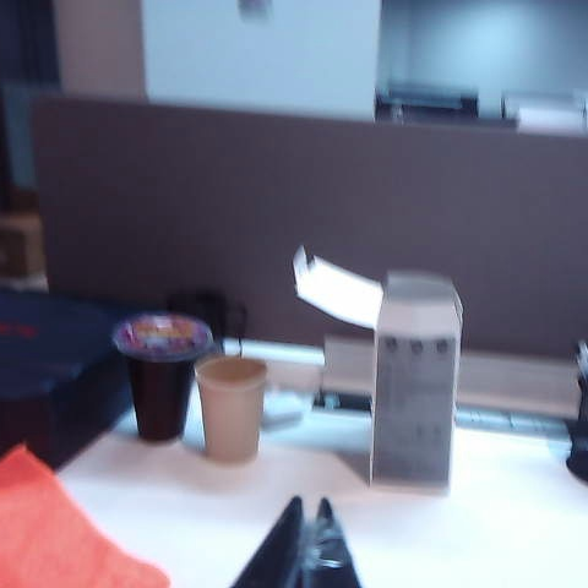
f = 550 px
**Question:** Straight-line distance, gripper fingertips to the white box at (414,381)? (Unit: meters) Leave out the unit.
**Answer:** 0.426

